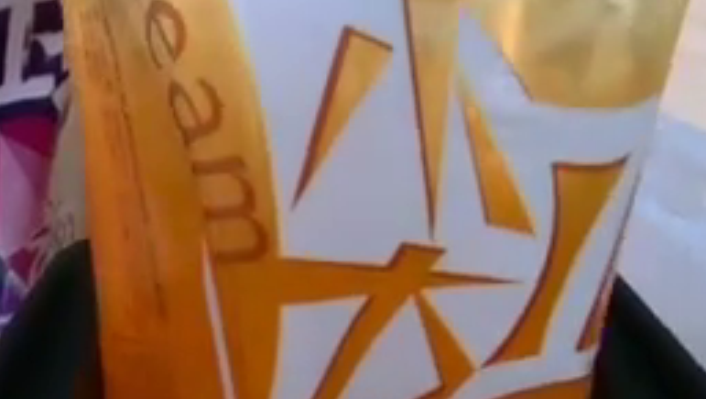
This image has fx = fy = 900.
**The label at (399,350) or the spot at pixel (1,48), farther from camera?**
The spot at pixel (1,48)

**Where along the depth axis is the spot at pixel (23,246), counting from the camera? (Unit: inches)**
5.1 in

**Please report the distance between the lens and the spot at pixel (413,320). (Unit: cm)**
8.2 cm

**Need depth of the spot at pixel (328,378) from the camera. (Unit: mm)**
83 mm

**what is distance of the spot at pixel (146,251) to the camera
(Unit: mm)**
84 mm

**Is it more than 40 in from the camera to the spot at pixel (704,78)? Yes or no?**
No

